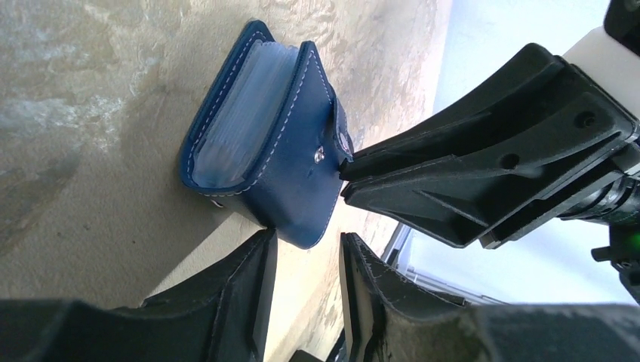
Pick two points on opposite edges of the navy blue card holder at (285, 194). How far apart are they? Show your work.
True span ≈ 7.4 cm
Edges: (240, 213), (319, 56)
Apparent span = √((319 − 240)² + (213 − 56)²) = 176 px
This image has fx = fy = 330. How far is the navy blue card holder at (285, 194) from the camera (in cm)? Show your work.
Depth = focal length × true span ÷ apparent span = 330 × 7.4 ÷ 176 = 13.9 cm
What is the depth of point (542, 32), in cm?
48.9
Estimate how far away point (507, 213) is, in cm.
16.9
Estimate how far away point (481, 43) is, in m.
0.531
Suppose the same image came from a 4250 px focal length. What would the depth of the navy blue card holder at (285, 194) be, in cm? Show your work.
Depth = focal length × true span ÷ apparent span = 4250 × 7.4 ÷ 176 = 178.7 cm
